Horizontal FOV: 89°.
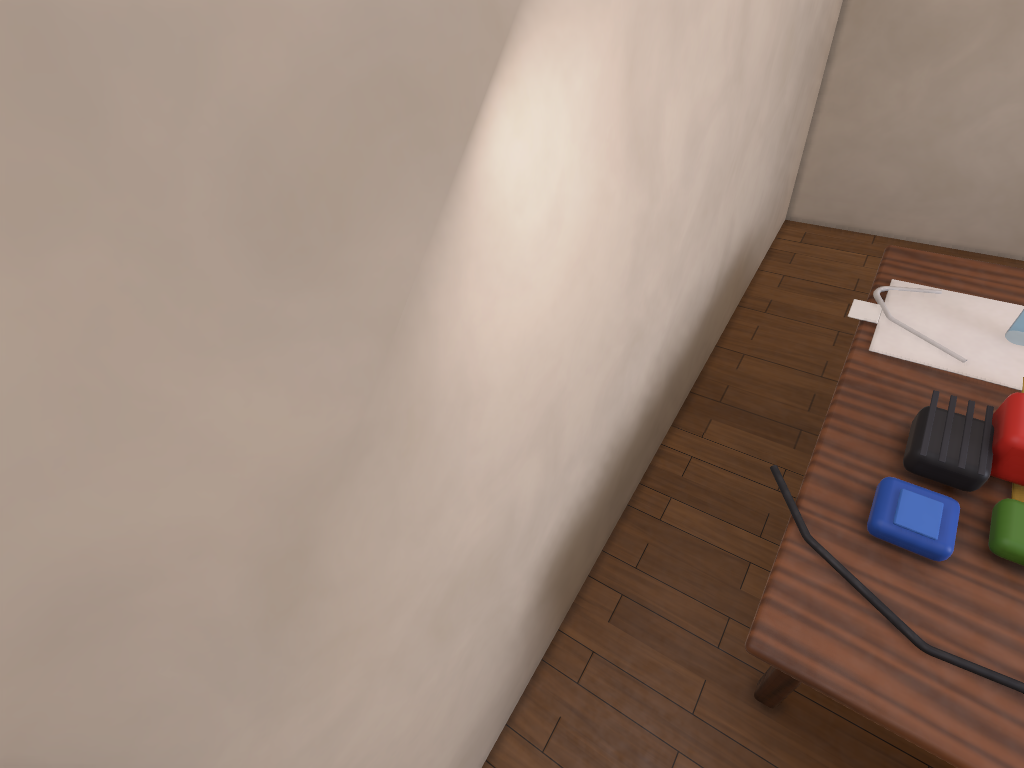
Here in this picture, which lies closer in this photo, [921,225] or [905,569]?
[905,569]

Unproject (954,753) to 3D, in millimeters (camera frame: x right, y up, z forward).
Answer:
(865, -722, 1023)

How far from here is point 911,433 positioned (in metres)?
1.430

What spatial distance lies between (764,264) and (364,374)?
123.70 inches

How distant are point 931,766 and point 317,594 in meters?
1.943

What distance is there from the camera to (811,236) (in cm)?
330.1

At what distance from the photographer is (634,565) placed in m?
2.103

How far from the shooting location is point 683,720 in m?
1.740

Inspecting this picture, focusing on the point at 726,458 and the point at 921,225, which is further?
the point at 921,225

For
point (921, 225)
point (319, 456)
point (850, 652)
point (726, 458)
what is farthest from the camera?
point (921, 225)

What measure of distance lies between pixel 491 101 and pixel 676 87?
2.345 feet

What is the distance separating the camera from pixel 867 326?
1773mm

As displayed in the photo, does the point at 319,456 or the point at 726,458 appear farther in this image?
the point at 726,458

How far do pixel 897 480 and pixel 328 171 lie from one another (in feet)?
4.887

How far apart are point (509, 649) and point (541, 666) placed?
1.439ft

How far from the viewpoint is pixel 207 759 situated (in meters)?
0.662

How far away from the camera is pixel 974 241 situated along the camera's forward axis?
2.952 m

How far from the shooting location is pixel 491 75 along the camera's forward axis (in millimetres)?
679

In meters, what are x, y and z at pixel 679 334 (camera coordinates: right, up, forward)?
(0.652, 0.193, 2.038)

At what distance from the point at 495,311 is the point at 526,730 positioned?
5.227 ft

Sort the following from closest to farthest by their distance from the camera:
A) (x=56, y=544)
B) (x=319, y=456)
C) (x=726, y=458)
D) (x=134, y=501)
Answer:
(x=56, y=544) → (x=134, y=501) → (x=319, y=456) → (x=726, y=458)

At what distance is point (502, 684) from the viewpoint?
1622 mm

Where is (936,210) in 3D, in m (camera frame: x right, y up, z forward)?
(2.392, 0.978, 2.951)
